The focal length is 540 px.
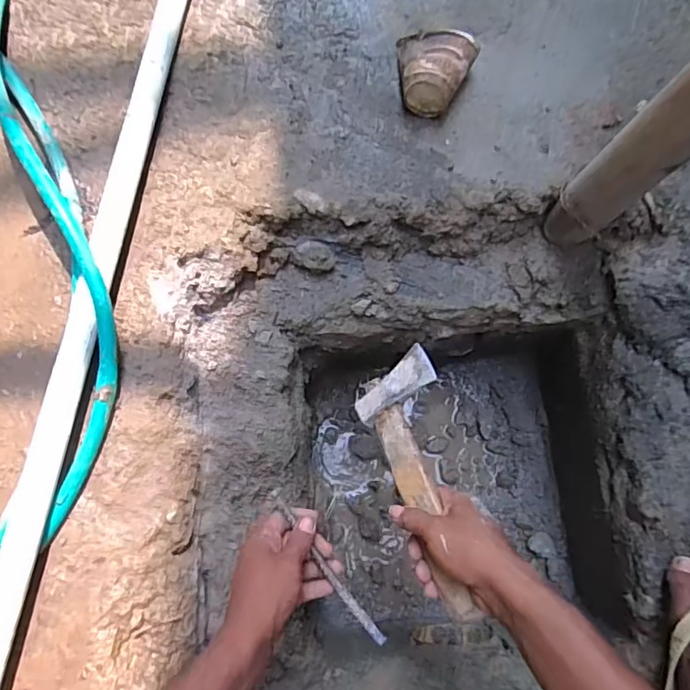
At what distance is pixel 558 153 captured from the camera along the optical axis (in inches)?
26.08

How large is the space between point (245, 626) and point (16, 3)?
2.656 ft

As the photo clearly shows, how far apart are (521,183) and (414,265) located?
6.34 inches

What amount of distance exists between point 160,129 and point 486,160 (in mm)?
406

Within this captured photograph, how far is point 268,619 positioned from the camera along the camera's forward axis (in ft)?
1.455

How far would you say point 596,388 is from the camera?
709mm

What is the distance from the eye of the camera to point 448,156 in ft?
2.184

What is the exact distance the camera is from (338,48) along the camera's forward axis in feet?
2.286

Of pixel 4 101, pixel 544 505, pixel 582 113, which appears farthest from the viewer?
pixel 544 505

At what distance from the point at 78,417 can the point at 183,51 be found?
1.552 ft

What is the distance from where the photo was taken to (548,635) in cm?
39.6

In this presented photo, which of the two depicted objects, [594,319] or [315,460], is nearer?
[594,319]

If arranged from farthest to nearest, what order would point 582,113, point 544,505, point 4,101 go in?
point 544,505 > point 582,113 > point 4,101

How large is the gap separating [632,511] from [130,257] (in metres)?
0.680

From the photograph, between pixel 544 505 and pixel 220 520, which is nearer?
pixel 220 520

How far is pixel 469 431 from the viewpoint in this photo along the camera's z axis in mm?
904

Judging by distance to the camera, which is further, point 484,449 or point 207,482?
point 484,449

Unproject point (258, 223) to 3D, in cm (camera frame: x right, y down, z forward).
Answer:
(-10.6, -14.9, 66.4)

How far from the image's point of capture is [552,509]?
2.833 ft

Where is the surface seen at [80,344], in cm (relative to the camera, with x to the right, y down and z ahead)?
(-28.0, -0.1, 56.8)

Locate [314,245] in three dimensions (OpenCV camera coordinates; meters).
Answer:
(-0.039, -0.127, 0.689)

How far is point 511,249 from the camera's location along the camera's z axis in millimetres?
714

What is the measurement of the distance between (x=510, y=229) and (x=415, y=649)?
0.562m
